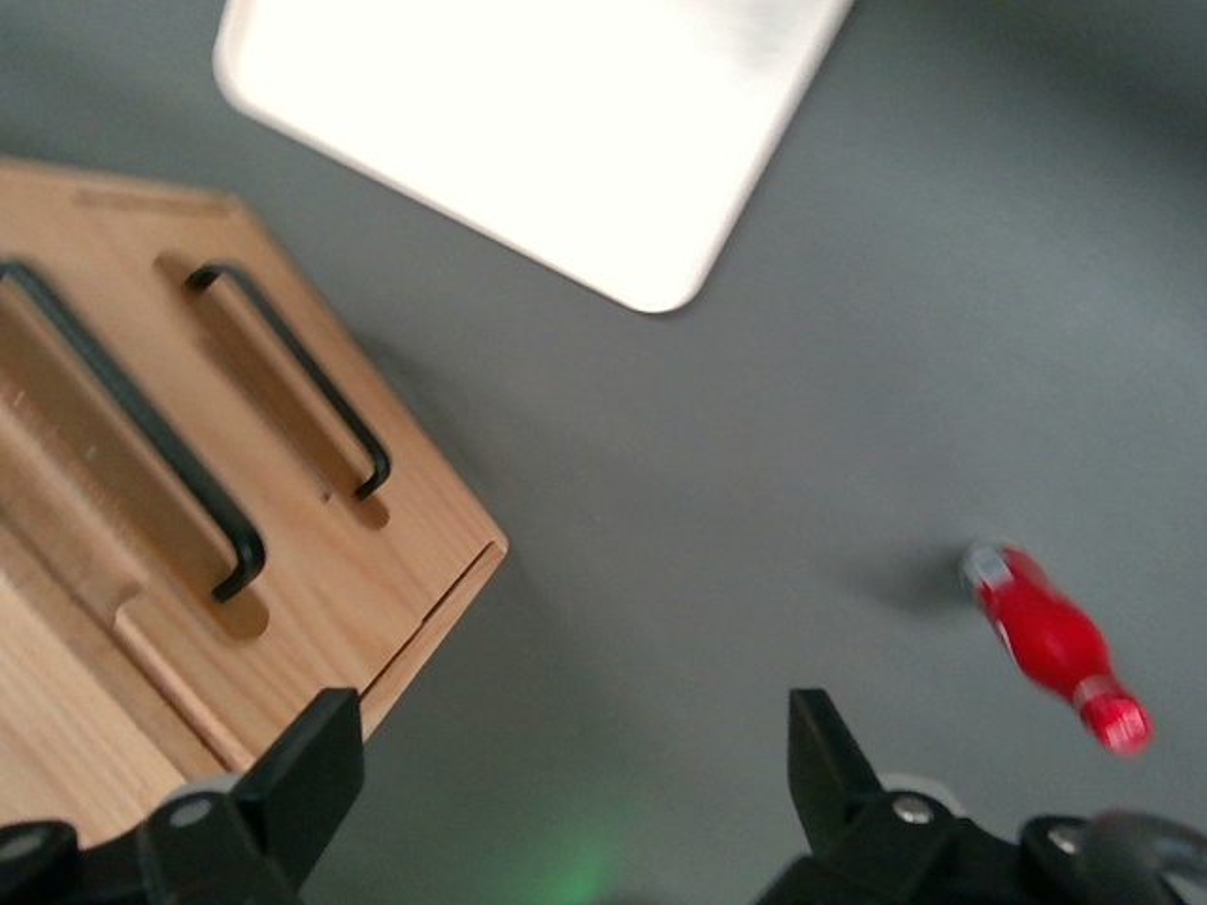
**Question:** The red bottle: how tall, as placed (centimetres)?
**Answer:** Its top is 18.9 cm up.

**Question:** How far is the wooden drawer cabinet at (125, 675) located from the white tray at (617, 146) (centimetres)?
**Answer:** About 42.2 cm apart.

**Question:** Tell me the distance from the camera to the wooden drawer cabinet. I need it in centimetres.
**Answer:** The wooden drawer cabinet sits about 27.0 cm away.

